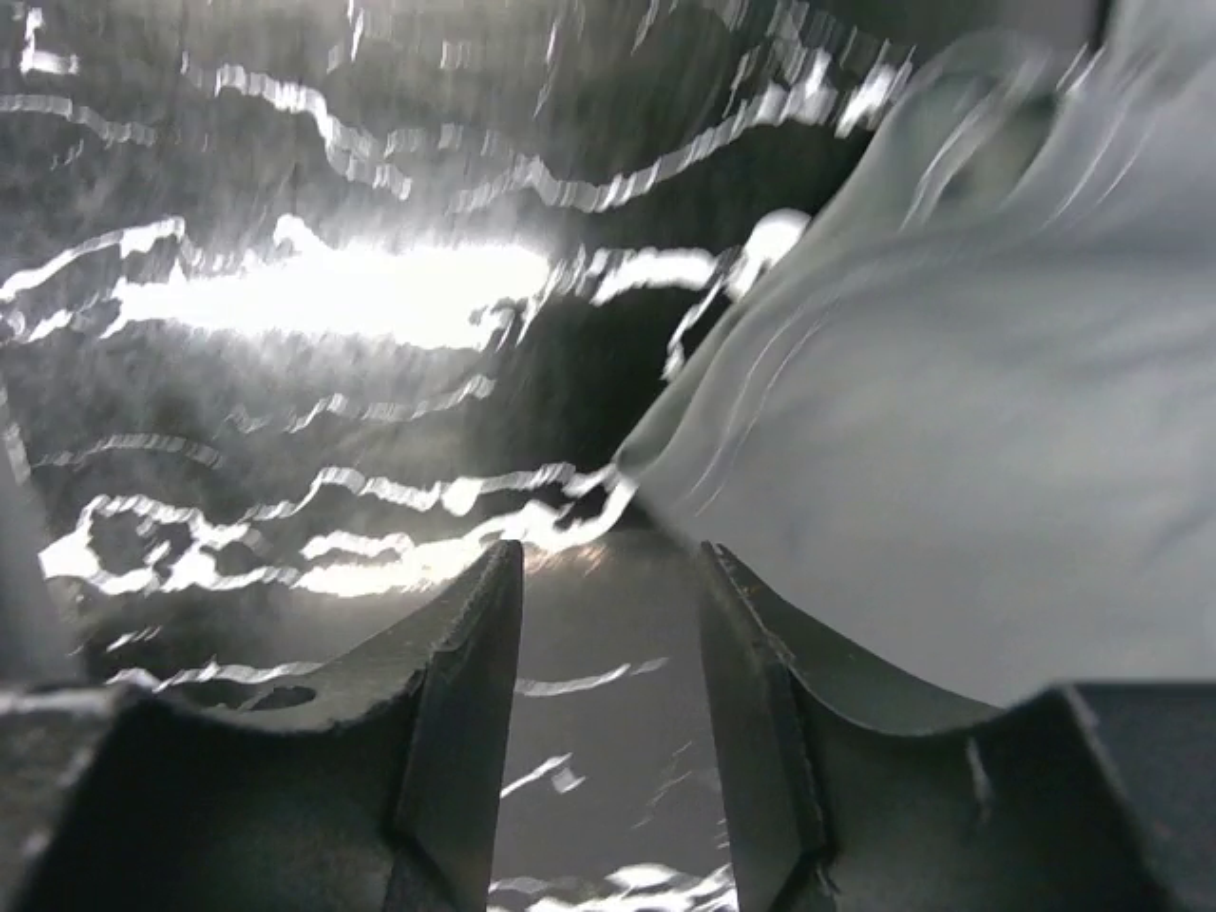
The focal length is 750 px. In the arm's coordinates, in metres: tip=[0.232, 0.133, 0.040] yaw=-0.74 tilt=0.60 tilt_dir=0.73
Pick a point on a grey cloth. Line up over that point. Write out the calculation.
Grey cloth: at (943, 426)
Going straight down, the gripper lands at: (599, 506)
Offset right in the picture ~ 0.083 m
Offset up in the picture ~ 0.019 m
Picture right, in the arm's axes = (cos(yaw), sin(yaw)) = (cos(-0.74), sin(-0.74)) = (0.738, -0.674)
Picture up, in the arm's axes = (-sin(yaw), cos(yaw)) = (0.674, 0.738)
Move = offset right * picture right + offset up * picture up = 0.083 * (0.738, -0.674) + 0.019 * (0.674, 0.738) = (0.074, -0.042) m
New position = tip + move = (0.232, 0.133) + (0.074, -0.042) = (0.306, 0.091) m
Length of the move = sqrt(0.074**2 + (-0.042)**2) = 0.085 m
Lined up before moving (within 0.02 m)? 0.085 >= 0.02, so no
